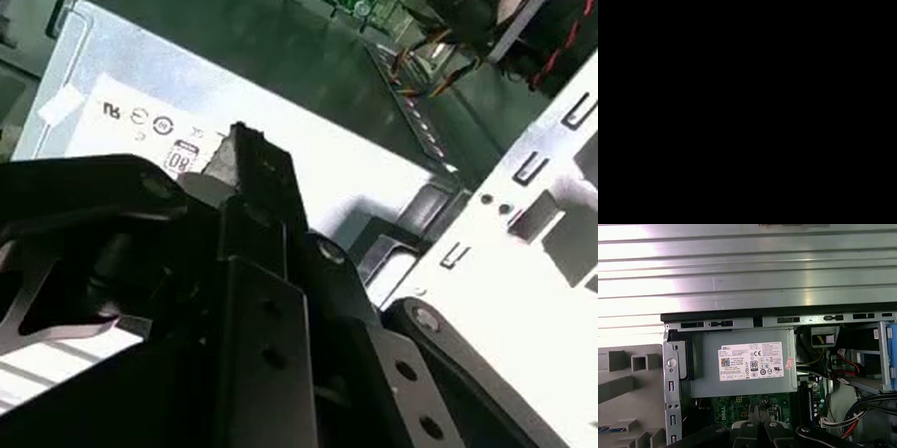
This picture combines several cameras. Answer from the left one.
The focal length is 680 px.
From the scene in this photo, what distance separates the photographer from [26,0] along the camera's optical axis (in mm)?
334

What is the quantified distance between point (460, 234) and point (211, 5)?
0.416 feet

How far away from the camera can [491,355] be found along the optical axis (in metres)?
0.500

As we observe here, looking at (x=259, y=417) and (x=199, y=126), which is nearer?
(x=259, y=417)

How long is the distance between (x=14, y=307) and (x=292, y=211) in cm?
5.8

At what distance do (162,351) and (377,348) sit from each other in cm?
3.2

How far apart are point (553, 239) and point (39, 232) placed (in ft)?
1.299

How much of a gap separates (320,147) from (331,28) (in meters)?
0.141

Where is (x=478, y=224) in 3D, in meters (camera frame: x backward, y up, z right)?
(-0.231, 0.000, 0.057)

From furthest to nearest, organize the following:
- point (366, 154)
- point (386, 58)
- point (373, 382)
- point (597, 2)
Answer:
1. point (386, 58)
2. point (366, 154)
3. point (597, 2)
4. point (373, 382)

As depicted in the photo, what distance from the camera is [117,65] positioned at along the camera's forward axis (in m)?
0.204

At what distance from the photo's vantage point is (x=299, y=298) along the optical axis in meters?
0.102

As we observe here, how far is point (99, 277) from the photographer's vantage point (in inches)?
4.34

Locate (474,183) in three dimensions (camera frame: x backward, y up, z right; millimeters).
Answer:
(-242, 14, 59)

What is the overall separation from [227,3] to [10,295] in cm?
20.8

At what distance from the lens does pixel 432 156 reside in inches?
9.72

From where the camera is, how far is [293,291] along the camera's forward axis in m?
0.102

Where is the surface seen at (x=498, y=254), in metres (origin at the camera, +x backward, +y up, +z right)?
(-0.452, -0.019, 0.125)

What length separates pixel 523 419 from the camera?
11.0 centimetres

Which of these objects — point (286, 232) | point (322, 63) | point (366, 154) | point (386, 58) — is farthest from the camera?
point (386, 58)

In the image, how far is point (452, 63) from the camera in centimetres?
29.7

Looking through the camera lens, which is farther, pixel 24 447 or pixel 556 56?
pixel 556 56

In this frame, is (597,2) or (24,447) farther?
(597,2)
